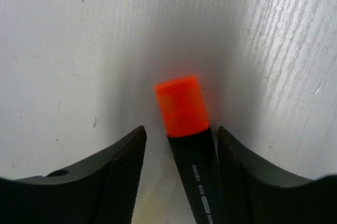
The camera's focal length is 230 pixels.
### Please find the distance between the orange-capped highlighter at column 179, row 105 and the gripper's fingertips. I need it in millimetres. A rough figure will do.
26

